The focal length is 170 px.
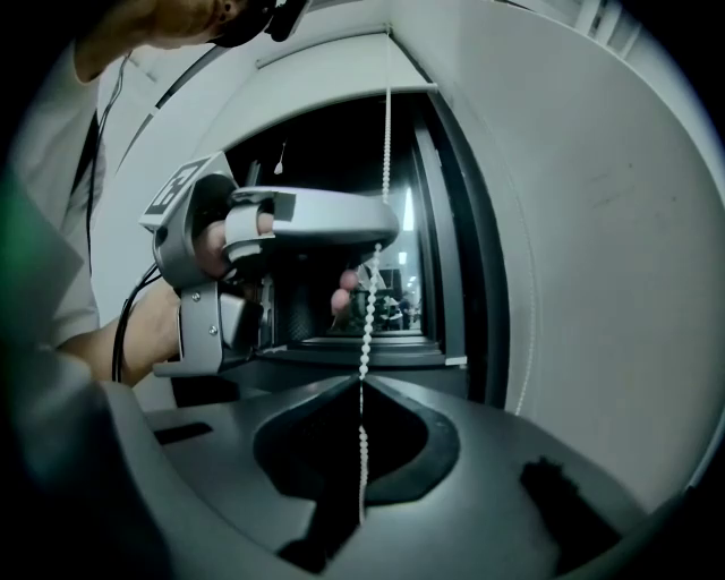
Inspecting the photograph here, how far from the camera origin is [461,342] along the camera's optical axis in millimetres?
224

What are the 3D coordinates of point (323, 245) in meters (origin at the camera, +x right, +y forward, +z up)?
(-0.024, 0.098, 0.027)

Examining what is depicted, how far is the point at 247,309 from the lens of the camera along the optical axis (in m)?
0.089

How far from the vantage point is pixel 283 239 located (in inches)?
3.50

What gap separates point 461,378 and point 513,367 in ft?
0.276

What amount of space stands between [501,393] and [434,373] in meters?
0.102

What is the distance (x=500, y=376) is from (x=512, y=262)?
0.150 metres

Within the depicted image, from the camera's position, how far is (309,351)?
282 mm

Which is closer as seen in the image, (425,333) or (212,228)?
(212,228)

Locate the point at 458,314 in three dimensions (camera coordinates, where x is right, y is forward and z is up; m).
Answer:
(0.137, 0.229, -0.035)

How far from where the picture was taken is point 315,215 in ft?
0.292

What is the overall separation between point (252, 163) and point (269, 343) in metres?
0.817

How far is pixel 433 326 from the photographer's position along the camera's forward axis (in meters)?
0.281

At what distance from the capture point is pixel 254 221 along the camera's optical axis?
0.086 meters

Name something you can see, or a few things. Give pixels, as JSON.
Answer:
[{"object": "beads", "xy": [370, 306]}]

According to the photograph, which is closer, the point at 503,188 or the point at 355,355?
the point at 503,188

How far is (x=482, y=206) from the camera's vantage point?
0.199m

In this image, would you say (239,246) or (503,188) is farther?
(503,188)
